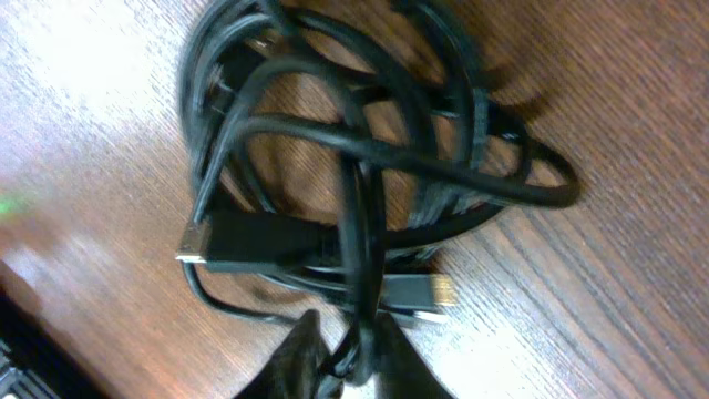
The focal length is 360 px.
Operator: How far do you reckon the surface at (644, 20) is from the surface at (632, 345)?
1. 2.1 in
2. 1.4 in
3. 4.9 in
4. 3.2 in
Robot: 3. 4.9 in
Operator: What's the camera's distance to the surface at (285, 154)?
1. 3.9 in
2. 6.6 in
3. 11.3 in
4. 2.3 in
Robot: 2. 6.6 in
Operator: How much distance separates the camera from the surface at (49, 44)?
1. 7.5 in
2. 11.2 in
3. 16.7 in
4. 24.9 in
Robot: 1. 7.5 in
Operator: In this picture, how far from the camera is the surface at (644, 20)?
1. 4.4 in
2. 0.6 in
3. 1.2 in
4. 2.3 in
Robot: 1. 4.4 in
